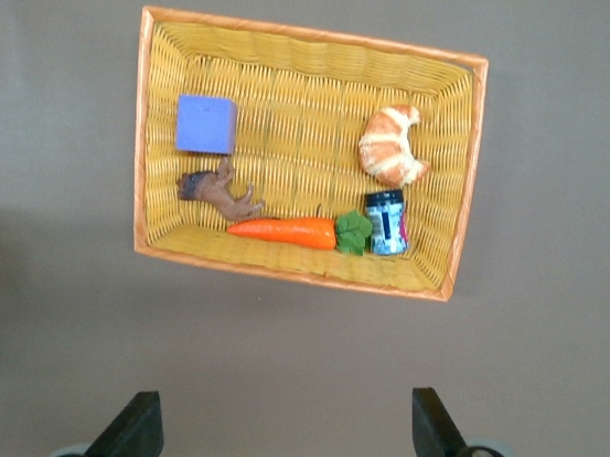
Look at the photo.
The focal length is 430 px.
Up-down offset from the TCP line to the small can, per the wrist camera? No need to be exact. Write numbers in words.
up by sixty millimetres

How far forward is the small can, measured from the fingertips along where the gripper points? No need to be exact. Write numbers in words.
three hundred sixty-four millimetres

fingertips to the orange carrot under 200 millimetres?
no

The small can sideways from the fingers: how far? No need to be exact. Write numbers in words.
right by ninety-six millimetres

